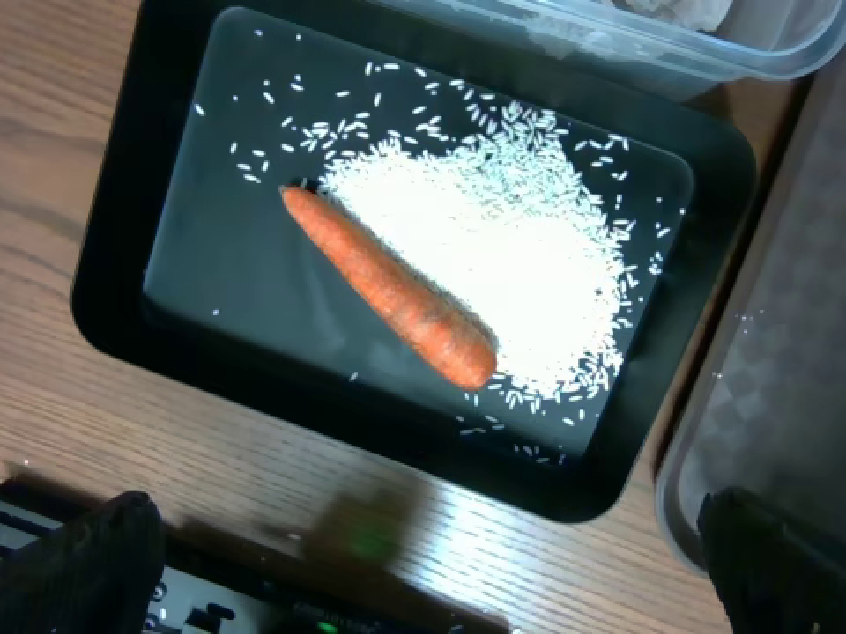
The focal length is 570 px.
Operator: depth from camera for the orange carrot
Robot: ~271 millimetres
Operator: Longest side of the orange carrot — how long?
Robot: ~133 millimetres
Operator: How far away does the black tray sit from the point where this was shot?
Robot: ~286 millimetres
